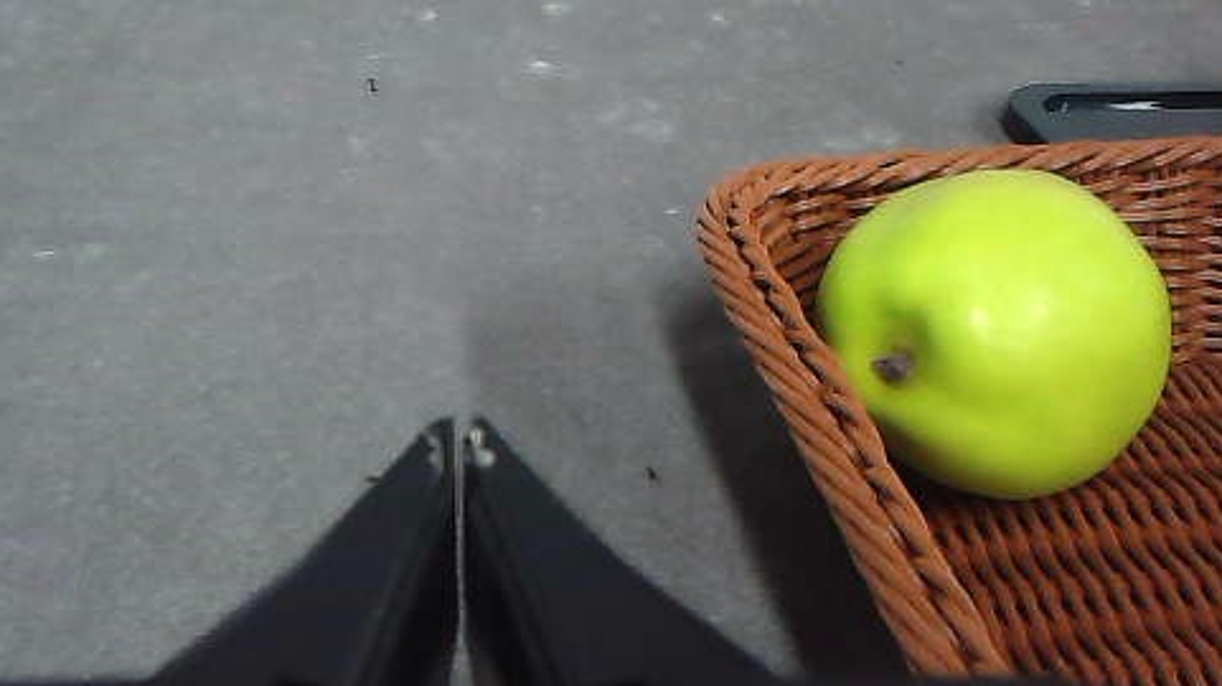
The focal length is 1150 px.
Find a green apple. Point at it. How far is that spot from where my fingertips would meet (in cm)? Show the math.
Where the fingertips would meet: at (457, 458), depth ≈ 13.3 cm
Green apple: at (994, 318), depth ≈ 23.4 cm
Ahead = object depth − fingertip depth = 23.4 − 13.3 = 10.1 cm
Right of the fingertips ≈ 10.8 cm
Down from the fingertips ≈ -0.8 cm
Straight-line distance = √(ahead² + right² + down²) = √(10.1² + 10.8² + (-0.8)²) = 14.8 cm
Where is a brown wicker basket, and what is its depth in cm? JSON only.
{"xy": [1114, 580], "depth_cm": 25.0}
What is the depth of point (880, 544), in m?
0.197
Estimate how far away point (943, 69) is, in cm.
50.4
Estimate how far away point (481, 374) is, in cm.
33.5
